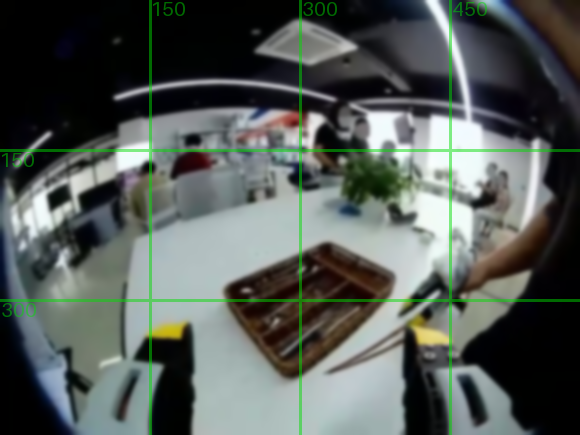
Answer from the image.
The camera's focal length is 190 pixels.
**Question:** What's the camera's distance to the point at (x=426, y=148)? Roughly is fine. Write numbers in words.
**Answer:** Three hundred seventy-four centimetres.

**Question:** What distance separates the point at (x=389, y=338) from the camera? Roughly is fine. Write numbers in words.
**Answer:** Thirty-two centimetres.

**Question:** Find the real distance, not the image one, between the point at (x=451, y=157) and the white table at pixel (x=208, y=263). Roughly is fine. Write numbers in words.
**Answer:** Five hundred nine centimetres.

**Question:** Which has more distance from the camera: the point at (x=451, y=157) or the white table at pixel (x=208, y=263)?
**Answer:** The point at (x=451, y=157).

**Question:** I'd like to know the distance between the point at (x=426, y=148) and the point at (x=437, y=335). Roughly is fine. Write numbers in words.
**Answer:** Five hundred thirty-one centimetres.

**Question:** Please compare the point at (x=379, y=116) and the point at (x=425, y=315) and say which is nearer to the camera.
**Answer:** The point at (x=425, y=315).

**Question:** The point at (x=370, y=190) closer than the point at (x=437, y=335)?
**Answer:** No.

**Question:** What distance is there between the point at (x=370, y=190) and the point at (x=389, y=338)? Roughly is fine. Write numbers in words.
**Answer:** Sixty-six centimetres.

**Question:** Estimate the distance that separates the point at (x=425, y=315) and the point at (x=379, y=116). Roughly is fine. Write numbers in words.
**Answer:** Five hundred sixty-nine centimetres.

